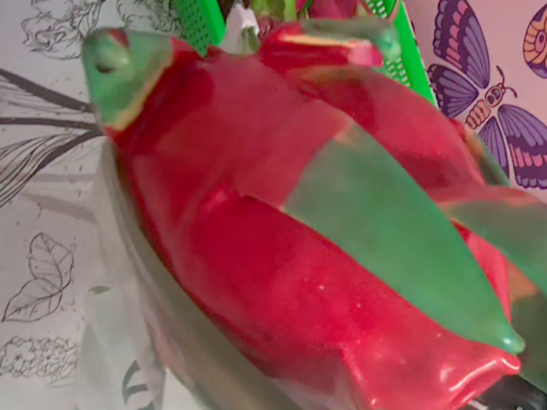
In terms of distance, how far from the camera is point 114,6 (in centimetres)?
56.0

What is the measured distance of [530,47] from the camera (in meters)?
0.700

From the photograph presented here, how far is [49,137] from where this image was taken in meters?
0.490

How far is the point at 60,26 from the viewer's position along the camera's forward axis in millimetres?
526

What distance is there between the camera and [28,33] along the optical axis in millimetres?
510

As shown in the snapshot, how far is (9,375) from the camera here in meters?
0.421
